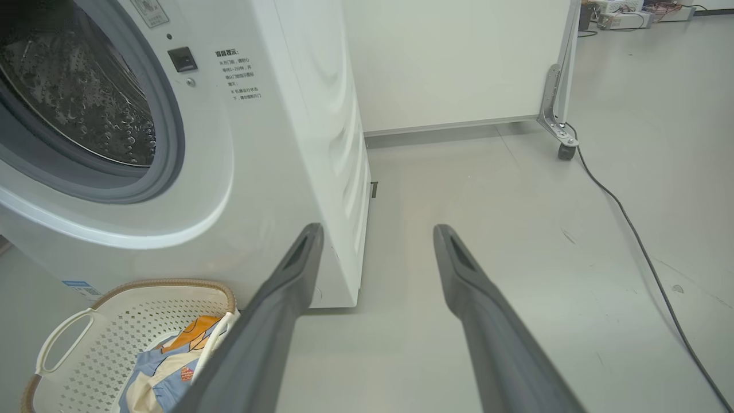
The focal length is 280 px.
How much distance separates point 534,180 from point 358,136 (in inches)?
20.13

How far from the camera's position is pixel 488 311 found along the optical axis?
7.7 centimetres

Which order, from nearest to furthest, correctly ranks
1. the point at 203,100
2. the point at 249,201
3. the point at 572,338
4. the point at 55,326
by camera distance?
1. the point at 203,100
2. the point at 249,201
3. the point at 572,338
4. the point at 55,326

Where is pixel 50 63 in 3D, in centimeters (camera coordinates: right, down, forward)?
(-55.1, -28.5, 46.4)

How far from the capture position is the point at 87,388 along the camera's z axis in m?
0.453

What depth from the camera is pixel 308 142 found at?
13.78 inches

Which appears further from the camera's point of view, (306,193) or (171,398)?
(171,398)

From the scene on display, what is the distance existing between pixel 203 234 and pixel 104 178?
18.5 centimetres

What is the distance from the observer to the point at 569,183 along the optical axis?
29.74 inches

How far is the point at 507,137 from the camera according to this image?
999mm

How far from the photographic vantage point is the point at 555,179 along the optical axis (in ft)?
2.548

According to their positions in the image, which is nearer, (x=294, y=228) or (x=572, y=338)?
(x=294, y=228)

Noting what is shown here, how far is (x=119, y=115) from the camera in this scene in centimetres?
57.8

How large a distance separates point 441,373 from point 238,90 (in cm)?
48.2

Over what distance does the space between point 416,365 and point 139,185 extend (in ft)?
1.648

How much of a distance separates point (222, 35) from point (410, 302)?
0.504 m

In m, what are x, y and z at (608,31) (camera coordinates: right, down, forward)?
(1.862, -1.484, 2.038)

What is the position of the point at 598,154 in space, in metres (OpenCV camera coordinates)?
(0.709, -0.218, 0.833)

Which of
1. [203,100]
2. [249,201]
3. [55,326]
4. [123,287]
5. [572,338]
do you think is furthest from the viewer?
[55,326]

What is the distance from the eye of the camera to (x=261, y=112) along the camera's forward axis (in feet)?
0.973

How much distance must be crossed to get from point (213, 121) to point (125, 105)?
466 millimetres

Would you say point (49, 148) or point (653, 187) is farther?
point (653, 187)

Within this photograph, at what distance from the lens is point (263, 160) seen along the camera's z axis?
333 millimetres
